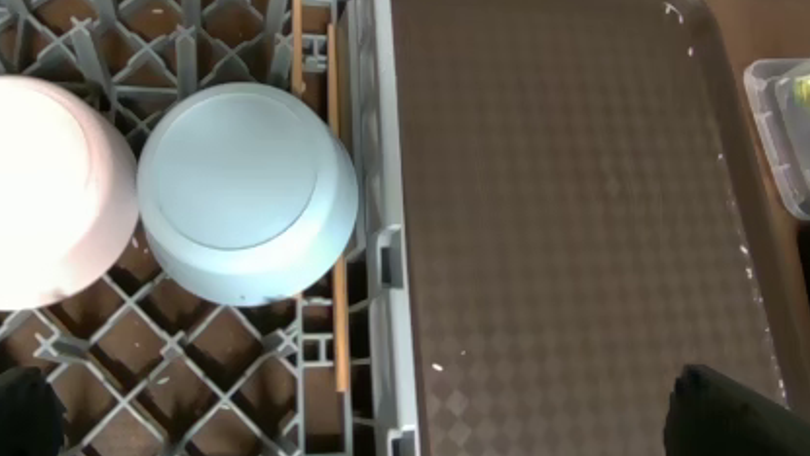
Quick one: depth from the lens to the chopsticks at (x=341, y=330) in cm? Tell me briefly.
I'd say 37.5 cm.
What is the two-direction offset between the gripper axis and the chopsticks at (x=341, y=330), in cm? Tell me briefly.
It's 0.6 cm to the left and 17.3 cm down.
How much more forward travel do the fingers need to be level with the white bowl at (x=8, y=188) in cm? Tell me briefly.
18.5 cm or so.
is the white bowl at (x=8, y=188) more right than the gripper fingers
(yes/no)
no
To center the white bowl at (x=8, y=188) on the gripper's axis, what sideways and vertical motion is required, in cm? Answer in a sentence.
The gripper should go 15.7 cm to the left and 5.8 cm down.
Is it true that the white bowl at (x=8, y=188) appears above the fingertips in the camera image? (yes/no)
Yes.
